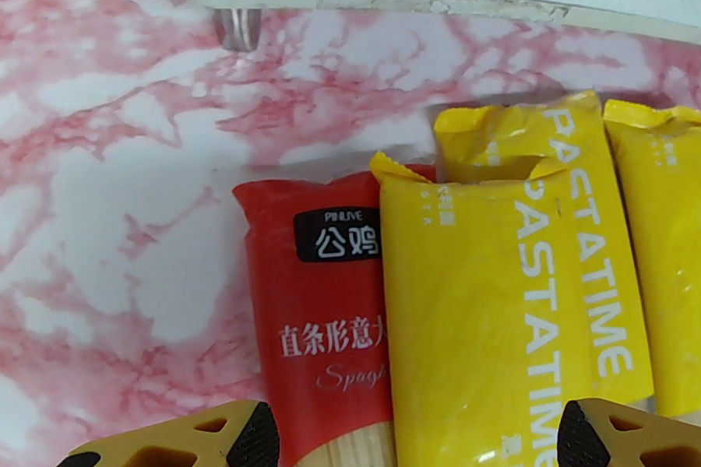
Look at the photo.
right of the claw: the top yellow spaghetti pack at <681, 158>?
yes
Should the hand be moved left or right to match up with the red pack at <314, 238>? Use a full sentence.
With respect to the fingers, the red pack at <314, 238> is located on the left.
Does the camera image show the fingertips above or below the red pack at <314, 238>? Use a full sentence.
In the camera image, the fingertips are below the red pack at <314, 238>.
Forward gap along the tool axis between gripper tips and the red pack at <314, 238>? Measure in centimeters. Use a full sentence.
Counting only the direction the gripper points, the red pack at <314, 238> is ahead of the jaw tips by 10.3 centimeters.
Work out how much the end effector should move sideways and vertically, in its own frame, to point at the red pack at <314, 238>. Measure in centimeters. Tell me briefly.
The gripper should go 2.8 centimeters left and 3.0 centimeters down.
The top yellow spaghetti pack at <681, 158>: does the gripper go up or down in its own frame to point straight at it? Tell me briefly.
Go down.
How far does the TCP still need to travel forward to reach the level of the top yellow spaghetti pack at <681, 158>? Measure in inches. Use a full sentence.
The axial distance from the jaws to the top yellow spaghetti pack at <681, 158> is 5.8 inches.
